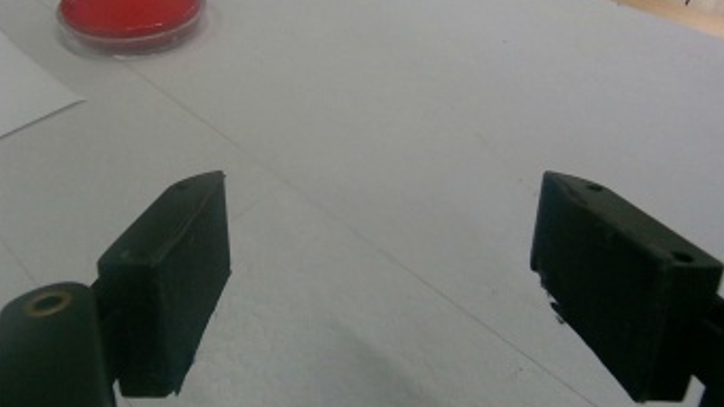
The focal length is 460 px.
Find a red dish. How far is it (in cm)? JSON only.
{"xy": [128, 11], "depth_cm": 25.4}
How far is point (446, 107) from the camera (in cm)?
23.6
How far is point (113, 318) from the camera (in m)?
0.07
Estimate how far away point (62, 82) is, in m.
0.23
